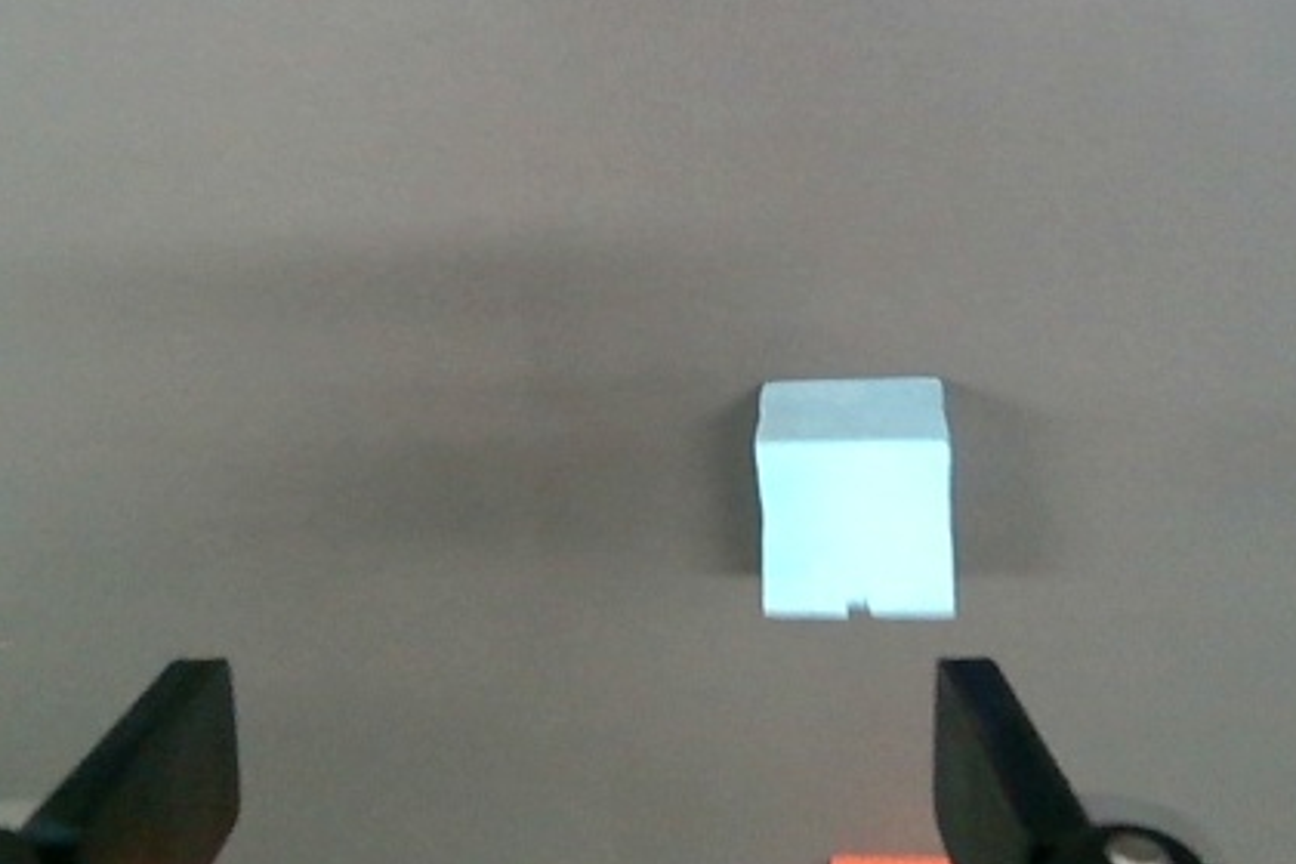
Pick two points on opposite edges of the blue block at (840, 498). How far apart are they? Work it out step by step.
Physical size ~ 5.7 cm
Edges: (757, 498), (951, 498)
Size in the image = 951 - 757 = 194 px
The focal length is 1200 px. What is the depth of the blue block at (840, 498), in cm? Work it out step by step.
Depth = focal length * physical size / size in the image = 1200 * 5.7 / 194 = 35.3 cm
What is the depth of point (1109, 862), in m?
0.104
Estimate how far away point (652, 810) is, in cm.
47.8
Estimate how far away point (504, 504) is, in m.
0.455
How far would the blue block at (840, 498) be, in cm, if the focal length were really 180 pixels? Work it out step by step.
Depth = focal length * physical size / size in the image = 180 * 5.7 / 194 = 5.3 cm
